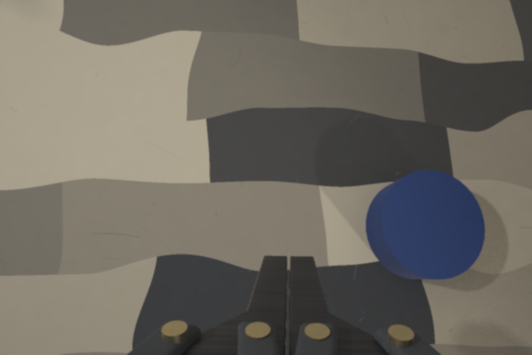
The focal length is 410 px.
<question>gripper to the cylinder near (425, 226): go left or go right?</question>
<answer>right</answer>
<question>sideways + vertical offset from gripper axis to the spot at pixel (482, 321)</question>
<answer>right: 4 inches, down: 3 inches</answer>
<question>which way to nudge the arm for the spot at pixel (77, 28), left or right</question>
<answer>left</answer>
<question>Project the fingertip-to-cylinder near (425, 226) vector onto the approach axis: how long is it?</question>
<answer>3 inches</answer>
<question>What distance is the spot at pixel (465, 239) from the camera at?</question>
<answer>8 inches</answer>
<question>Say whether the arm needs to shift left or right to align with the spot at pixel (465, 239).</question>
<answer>right</answer>
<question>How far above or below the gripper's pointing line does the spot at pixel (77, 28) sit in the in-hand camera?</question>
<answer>up: 3 inches</answer>
